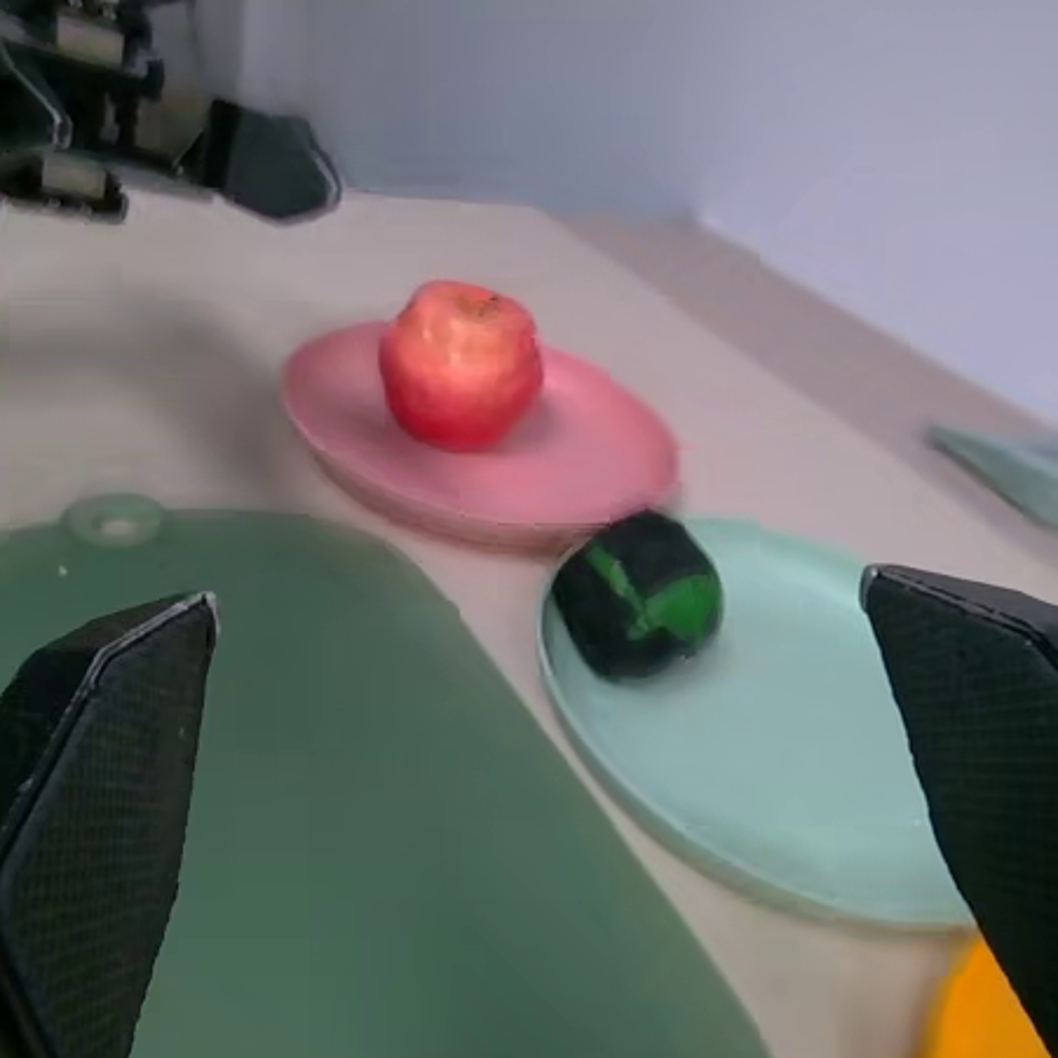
What gripper opening do I need for the dark green-black ball?
6 cm

